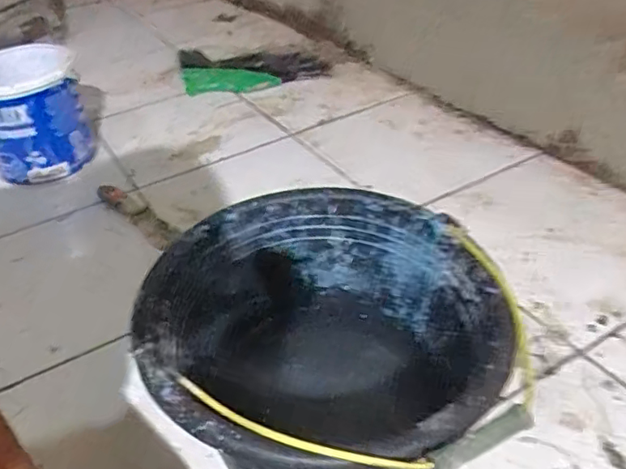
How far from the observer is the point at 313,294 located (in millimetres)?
638

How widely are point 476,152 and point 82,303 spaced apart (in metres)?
0.655

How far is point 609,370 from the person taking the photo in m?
0.642

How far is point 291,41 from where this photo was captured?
147.1 cm

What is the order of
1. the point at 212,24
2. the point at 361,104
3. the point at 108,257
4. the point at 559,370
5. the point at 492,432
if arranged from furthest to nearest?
the point at 212,24, the point at 361,104, the point at 108,257, the point at 559,370, the point at 492,432

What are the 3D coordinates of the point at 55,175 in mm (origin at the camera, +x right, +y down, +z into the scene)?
(-439, -100, 957)

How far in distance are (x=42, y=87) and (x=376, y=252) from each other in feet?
2.055

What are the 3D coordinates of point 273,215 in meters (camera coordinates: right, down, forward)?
(-0.041, -0.020, 0.598)

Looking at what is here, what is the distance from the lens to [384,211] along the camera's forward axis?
1.911 feet

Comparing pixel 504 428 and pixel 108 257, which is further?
pixel 108 257

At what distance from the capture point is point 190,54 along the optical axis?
1.409 meters

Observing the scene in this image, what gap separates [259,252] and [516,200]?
0.442 meters

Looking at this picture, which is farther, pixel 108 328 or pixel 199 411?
pixel 108 328

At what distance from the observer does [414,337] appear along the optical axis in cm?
59.9

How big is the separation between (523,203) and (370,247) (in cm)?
35.9

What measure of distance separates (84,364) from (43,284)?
17.1 cm

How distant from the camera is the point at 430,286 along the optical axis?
0.572m

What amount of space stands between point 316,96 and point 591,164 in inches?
20.28

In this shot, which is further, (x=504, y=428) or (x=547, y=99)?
(x=547, y=99)

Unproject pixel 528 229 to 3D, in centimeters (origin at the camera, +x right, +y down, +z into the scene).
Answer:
(28.8, -0.8, 81.4)

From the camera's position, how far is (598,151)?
3.031 feet

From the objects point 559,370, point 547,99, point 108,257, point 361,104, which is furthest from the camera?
point 361,104

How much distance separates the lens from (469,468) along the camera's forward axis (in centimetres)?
55.3
